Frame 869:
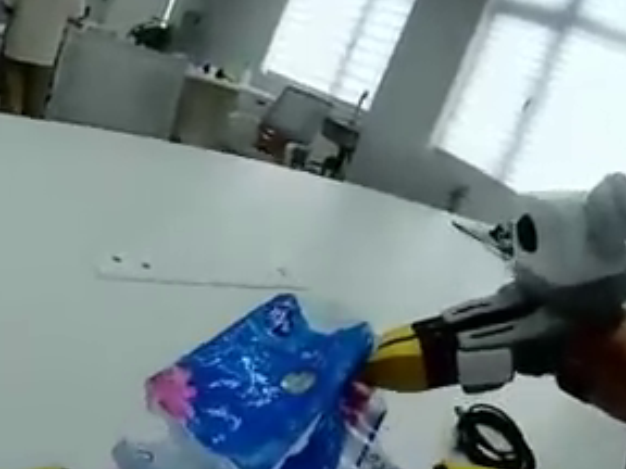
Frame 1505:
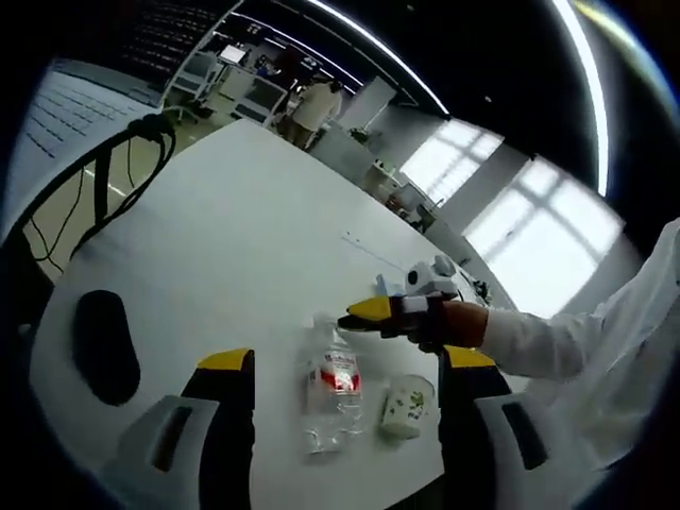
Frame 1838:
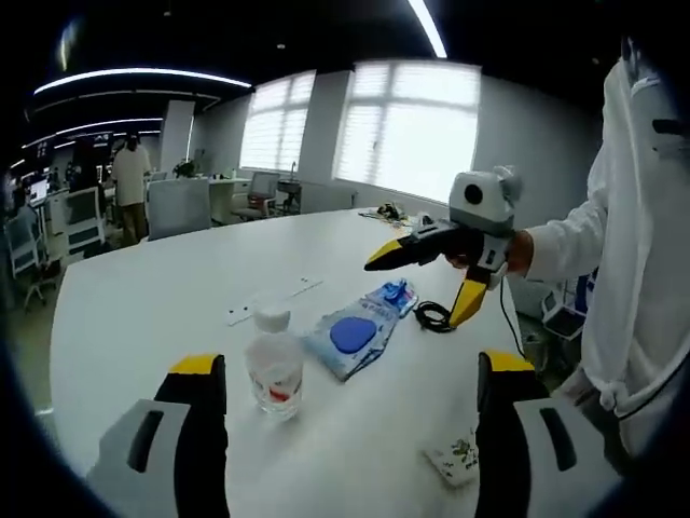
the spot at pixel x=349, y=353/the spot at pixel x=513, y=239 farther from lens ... the spot at pixel x=349, y=353
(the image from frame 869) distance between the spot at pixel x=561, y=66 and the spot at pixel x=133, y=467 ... 9.5 ft
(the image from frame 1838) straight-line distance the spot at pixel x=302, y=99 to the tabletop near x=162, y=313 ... 12.3 ft
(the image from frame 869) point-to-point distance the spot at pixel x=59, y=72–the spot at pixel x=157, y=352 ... 4.6 ft
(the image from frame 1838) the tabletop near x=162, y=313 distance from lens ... 1.1 ft
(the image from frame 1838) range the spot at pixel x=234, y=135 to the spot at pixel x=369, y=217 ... 13.9 ft
